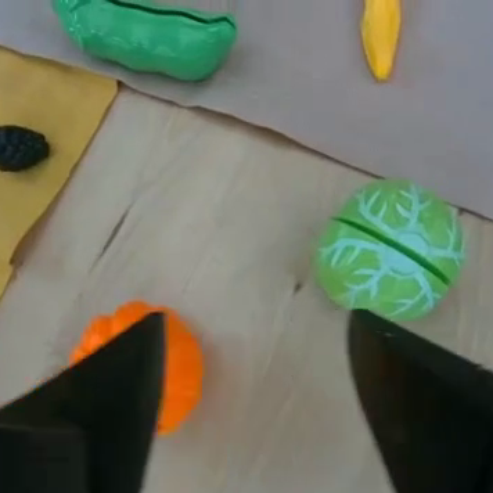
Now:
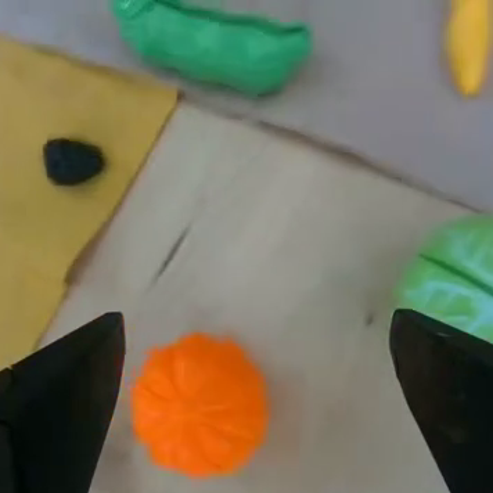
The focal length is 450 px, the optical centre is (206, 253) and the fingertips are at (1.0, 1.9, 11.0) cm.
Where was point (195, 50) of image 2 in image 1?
[132, 41]
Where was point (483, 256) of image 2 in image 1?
[386, 214]
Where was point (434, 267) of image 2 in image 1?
[343, 226]
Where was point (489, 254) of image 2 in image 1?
[391, 211]
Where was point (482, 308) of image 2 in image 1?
[385, 259]
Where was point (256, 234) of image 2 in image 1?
[192, 211]
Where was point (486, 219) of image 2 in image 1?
[390, 182]
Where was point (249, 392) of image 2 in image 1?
[187, 356]
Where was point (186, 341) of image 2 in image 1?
[124, 310]
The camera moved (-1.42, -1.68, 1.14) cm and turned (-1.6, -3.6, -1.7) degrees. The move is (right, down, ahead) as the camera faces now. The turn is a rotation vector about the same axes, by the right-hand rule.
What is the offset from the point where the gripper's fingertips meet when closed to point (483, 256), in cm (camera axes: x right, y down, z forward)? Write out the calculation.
Same point in image 1: (386, 214)
Lens distortion: small
Without the rotation = (386, 214) rotated by (1.6, 3.6, 1.7) degrees = (422, 206)
Parallax in x = 422 − 483 = -61 px
Pixels from centre = 422 − 206 = 216 px
Depth = (focal length × move right − pixels from centre × move ahead) ÷ parallax = (450 × (-1.42) − 216 × 1.14) ÷ (-61) = (-639 − 246.24) ÷ (-61) = -885.24 ÷ (-61) = 14.5 cm
Right of the camera = (x − centre x) × depth ÷ focal length = (483 − 206) × 14.5 ÷ 450 = 8.9 cm
Down from the camera = (y − centre y) × depth ÷ focal length = (256 − 253) × 14.5 ÷ 450 = 0.1 cm
From the fingertips = (right, down, depth) − fingertips = (8.9, 0.1, 14.5) − (1.0, 1.9, 11.0) = (7.9, -1.8, 3.5) cm
Between the fingers? no
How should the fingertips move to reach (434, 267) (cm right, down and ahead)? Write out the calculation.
Same point in image 1: (343, 226)
Lens distortion: small
Without the rotation = (343, 226) rotated by (1.6, 3.6, 1.7) degrees = (376, 217)
Parallax in x = 376 − 434 = -58 px
Pixels from centre = 376 − 206 = 170 px
Depth = (focal length × move right − pixels from centre × move ahead) ÷ parallax = (450 × (-1.42) − 170 × 1.14) ÷ (-58) = (-639 − 193.8) ÷ (-58) = -832.8 ÷ (-58) = 14.4 cm
Right of the camera = (x − centre x) × depth ÷ focal length = (434 − 206) × 14.4 ÷ 450 = 7.3 cm
Down from the camera = (y − centre y) × depth ÷ focal length = (267 − 253) × 14.4 ÷ 450 = 0.4 cm
From the fingertips = (right, down, depth) − fingertips = (7.3, 0.4, 14.4) − (1.0, 1.9, 11.0) = (6.3, -1.5, 3.4) cm
Between the fingers? no
